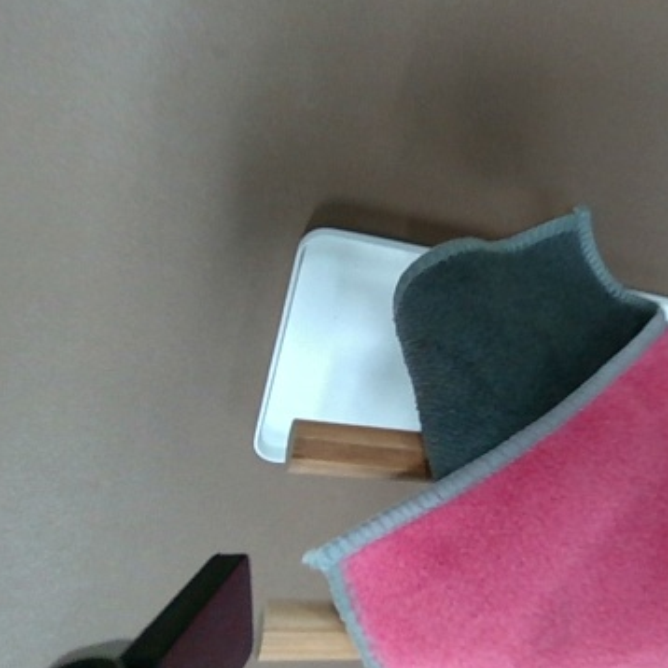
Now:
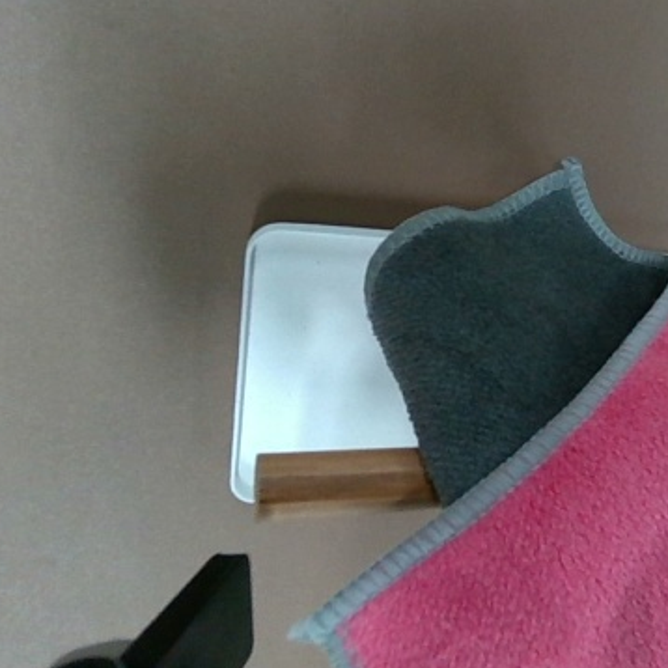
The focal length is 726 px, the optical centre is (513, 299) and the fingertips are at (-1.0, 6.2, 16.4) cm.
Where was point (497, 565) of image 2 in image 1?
[469, 532]
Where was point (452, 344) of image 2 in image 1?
[458, 353]
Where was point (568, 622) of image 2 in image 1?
[518, 586]
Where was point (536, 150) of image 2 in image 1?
[553, 194]
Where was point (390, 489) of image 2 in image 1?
[395, 462]
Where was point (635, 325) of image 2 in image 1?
[610, 358]
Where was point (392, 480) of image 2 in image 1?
[397, 455]
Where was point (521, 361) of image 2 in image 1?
[513, 374]
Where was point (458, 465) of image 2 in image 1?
[450, 450]
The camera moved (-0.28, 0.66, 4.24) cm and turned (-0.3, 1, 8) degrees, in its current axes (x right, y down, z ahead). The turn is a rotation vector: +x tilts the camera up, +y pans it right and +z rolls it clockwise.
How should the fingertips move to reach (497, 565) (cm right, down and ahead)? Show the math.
Match in image 1: (469, 532)
Lens distortion: small
Corrected for the turn = (469, 532) rotated by (0.3, -1, -8) degrees = (489, 533)
Parallax in y = 533 − 565 = -32 px
Pixels from centre = 533 − 299 = 234 px
Depth = (focal length × move down − pixels from centre × move ahead) ÷ parallax = (726 × 0.66 − 234 × 4.24) ÷ (-32) = (479.16 − 992.16) ÷ (-32) = -513 ÷ (-32) = 16.0 cm
Right of the camera = (x − centre x) × depth ÷ focal length = (497 − 513) × 16.0 ÷ 726 = -0.4 cm
Down from the camera = (y − centre y) × depth ÷ focal length = (565 − 299) × 16.0 ÷ 726 = 5.9 cm
From the fingertips = (right, down, depth) − fingertips = (-0.4, 5.9, 16.0) − (-1.0, 6.2, 16.4) = (0.6, -0.3, -0.4) cm
Would closing now pinch that exact spot? yes
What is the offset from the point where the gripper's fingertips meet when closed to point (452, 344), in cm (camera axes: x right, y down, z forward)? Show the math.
Match in image 1: (458, 353)
Lens distortion: small
Corrected for the turn = (458, 353) rotated by (0.3, -1, -8) degrees = (453, 357)
Parallax in y = 357 − 344 = 13 px
Pixels from centre = 357 − 299 = 58 px
Depth = (focal length × move down − pixels from centre × move ahead) ÷ parallax = (726 × 0.66 − 58 × 4.24) ÷ 13 = (479.16 − 245.92) ÷ 13 = 233.24 ÷ 13 = 17.9 cm
Right of the camera = (x − centre x) × depth ÷ focal length = (452 − 513) × 17.9 ÷ 726 = -1.5 cm
Down from the camera = (y − centre y) × depth ÷ focal length = (344 − 299) × 17.9 ÷ 726 = 1.1 cm
From the fingertips = (right, down, depth) − fingertips = (-1.5, 1.1, 17.9) − (-1.0, 6.2, 16.4) = (-0.5, -5.1, 1.5) cm
Would closing now pinch that exact spot? no
